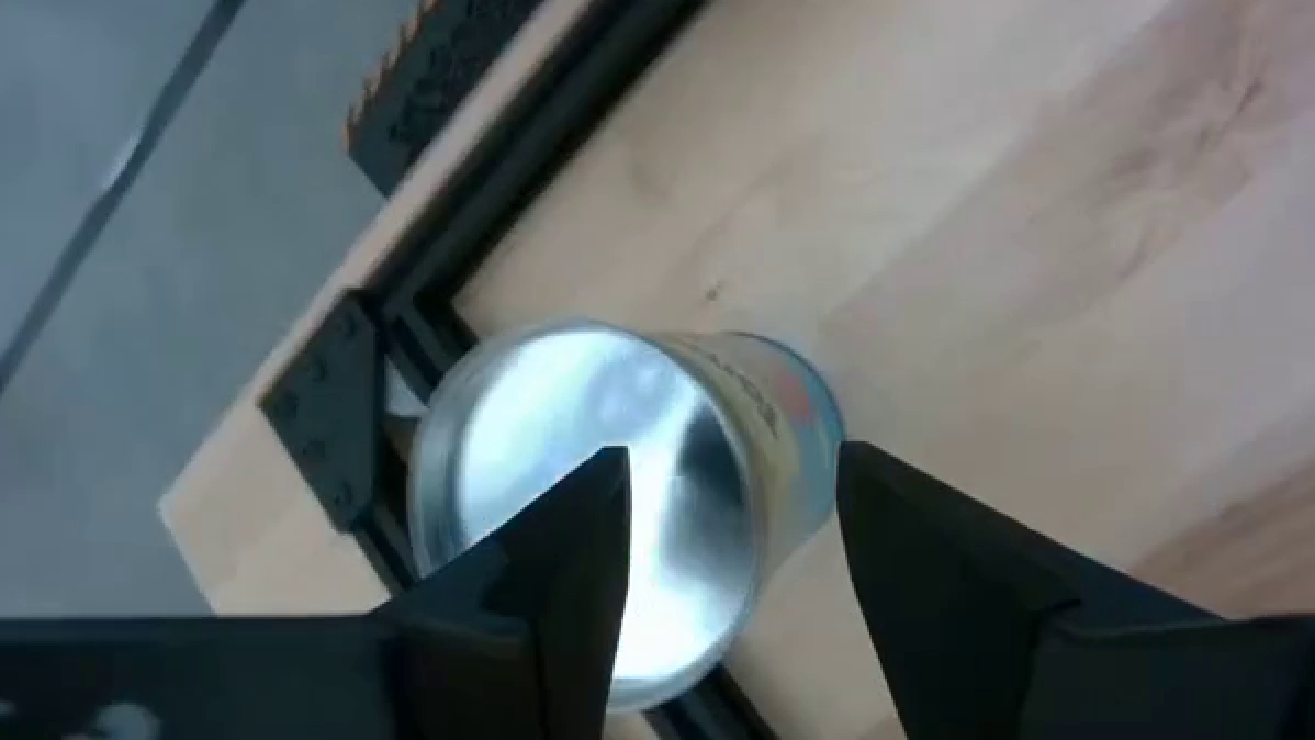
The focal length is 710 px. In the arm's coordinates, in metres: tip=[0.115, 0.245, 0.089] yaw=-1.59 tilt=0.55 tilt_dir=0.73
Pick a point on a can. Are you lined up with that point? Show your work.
Can: at (714, 402)
Going straight down, the gripper lands at: (750, 469)
Offset right in the picture ≈ -0.006 m
Offset up in the picture ≈ 0.011 m
Picture right, in the arm's axes = (cos(yaw), sin(yaw)) = (cos(-1.59), sin(-1.59)) = (-0.019, -1.000)
Picture up, in the arm's axes = (-sin(yaw), cos(yaw)) = (1.000, -0.019)
Move = offset right · picture right + offset up · picture up = -0.006 · (-0.019, -1.000) + 0.011 · (1.000, -0.019) = (0.011, 0.006) m
Goal = tip + move = (0.115, 0.245) + (0.011, 0.006) = (0.126, 0.251) m
Distance to move = √(0.011² + 0.006²) = 0.013 m
Lined up (within 0.02 m)? 0.013 < 0.02, so yes
